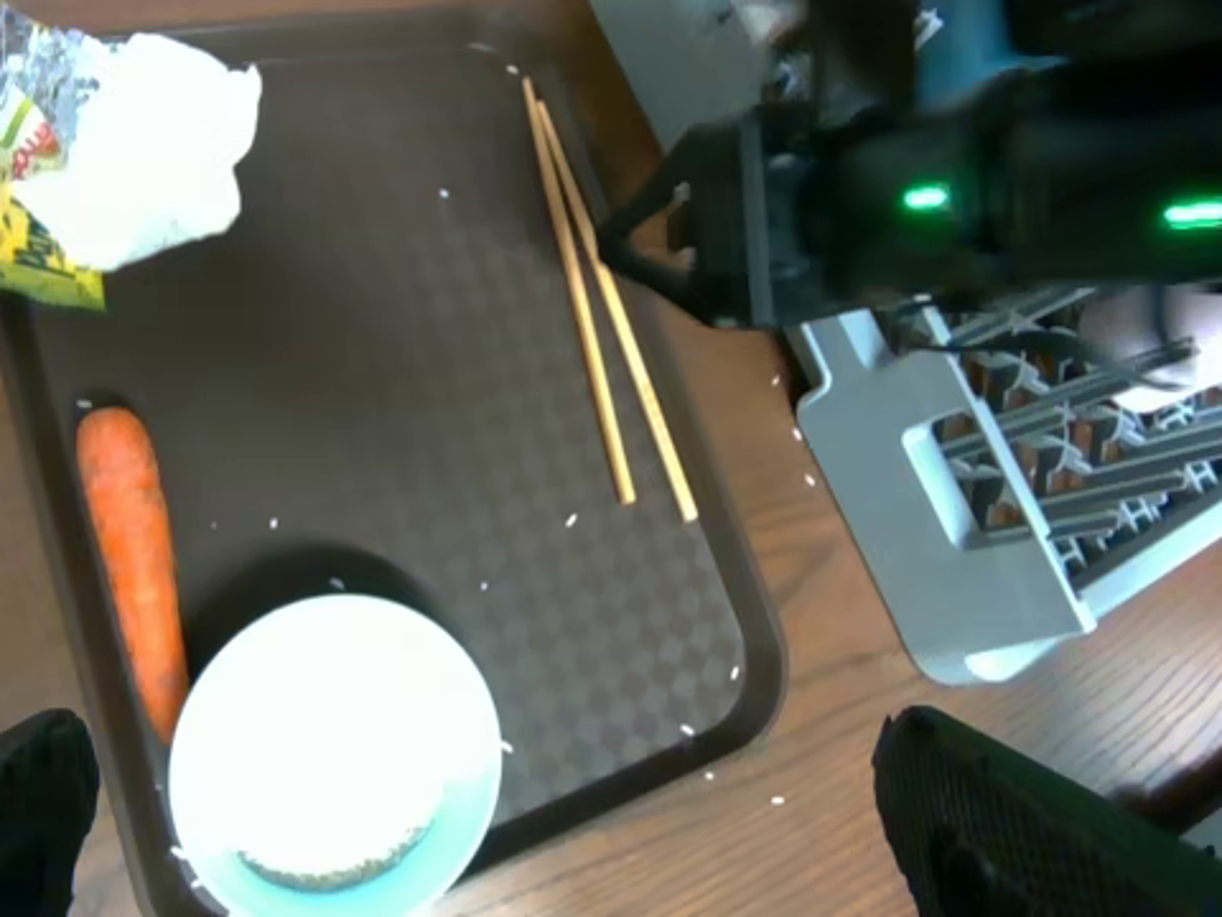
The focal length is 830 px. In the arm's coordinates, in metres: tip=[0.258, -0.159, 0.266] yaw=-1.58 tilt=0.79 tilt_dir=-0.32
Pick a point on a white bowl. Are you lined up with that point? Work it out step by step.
White bowl: at (344, 689)
Going straight down, the gripper lands at: (296, 716)
Gap right in the picture ≈ 0.018 m
Gap up in the picture ≈ 0.010 m
Picture right, in the arm's axes = (cos(yaw), sin(yaw)) = (cos(-1.58), sin(-1.58)) = (-0.009, -1.000)
Picture up, in the arm's axes = (-sin(yaw), cos(yaw)) = (1.000, -0.009)
Move = gap right · picture right + gap up · picture up = 0.018 · (-0.009, -1.000) + 0.010 · (1.000, -0.009) = (0.010, -0.018) m
Target = tip + move = (0.258, -0.159) + (0.010, -0.018) = (0.268, -0.177) m
Distance to move = √(0.010² + (-0.018)²) = 0.021 m
Lined up (within 0.02 m)? 0.021 ≥ 0.02, so no
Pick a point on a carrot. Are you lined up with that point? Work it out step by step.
Carrot: at (113, 441)
Going straight down, the gripper lands at: (296, 716)
Gap right in the picture ≈ -0.079 m
Gap up in the picture ≈ 0.102 m
Picture right, in the arm's axes = (cos(yaw), sin(yaw)) = (cos(-1.58), sin(-1.58)) = (-0.009, -1.000)
Picture up, in the arm's axes = (-sin(yaw), cos(yaw)) = (1.000, -0.009)
Move = gap right · picture right + gap up · picture up = -0.079 · (-0.009, -1.000) + 0.102 · (1.000, -0.009) = (0.103, 0.078) m
Target = tip + move = (0.258, -0.159) + (0.103, 0.078) = (0.361, -0.081) m
Distance to move = √(0.103² + 0.078²) = 0.129 m
Lined up (within 0.02 m)? 0.129 ≥ 0.02, so no
